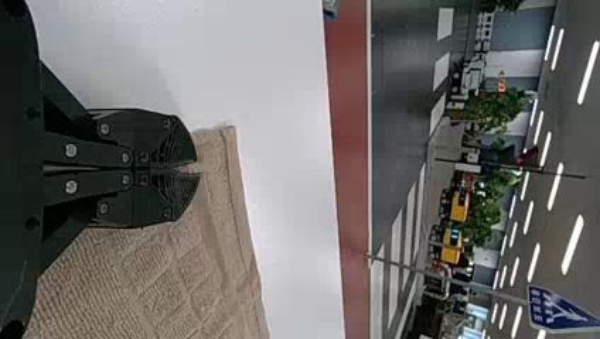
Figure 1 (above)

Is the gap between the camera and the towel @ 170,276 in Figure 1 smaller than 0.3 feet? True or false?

false

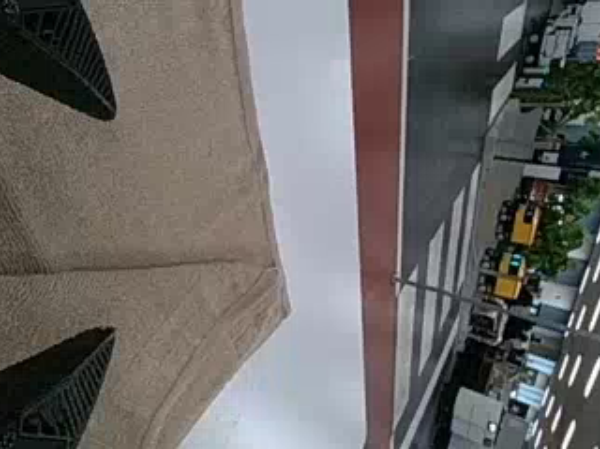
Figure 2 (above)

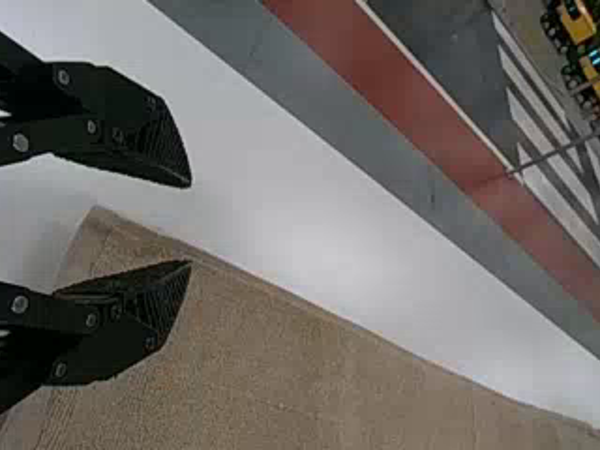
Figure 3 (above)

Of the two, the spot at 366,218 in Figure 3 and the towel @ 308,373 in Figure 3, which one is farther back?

spot at 366,218 in Figure 3

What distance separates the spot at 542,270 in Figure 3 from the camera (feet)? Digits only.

9.8

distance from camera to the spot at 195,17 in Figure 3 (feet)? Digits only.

5.2

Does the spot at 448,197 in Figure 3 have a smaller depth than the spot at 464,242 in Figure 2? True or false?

true

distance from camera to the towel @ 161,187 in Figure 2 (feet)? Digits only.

0.9

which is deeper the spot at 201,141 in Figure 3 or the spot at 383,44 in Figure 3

spot at 383,44 in Figure 3

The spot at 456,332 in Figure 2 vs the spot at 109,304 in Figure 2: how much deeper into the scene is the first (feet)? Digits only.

23.6

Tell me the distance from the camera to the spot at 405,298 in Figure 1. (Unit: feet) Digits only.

20.5

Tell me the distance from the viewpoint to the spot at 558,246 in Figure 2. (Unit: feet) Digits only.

29.0

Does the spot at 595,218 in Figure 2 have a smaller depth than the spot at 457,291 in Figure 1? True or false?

false

